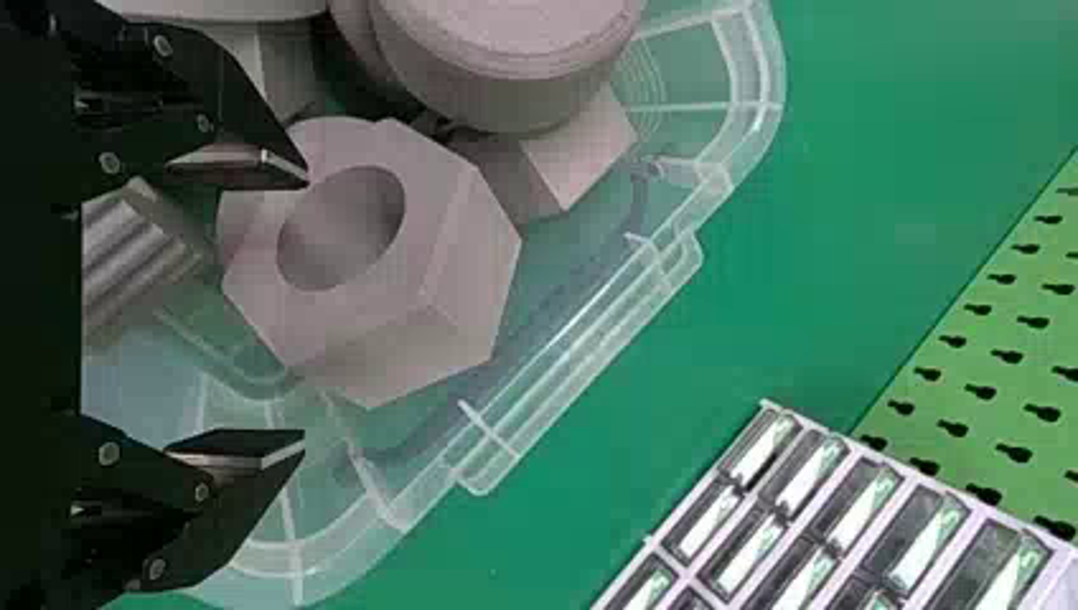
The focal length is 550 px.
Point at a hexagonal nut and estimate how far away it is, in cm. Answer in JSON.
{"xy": [369, 275], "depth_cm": 16.8}
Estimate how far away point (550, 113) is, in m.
0.199
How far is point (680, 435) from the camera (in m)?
0.458
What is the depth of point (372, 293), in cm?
16.5
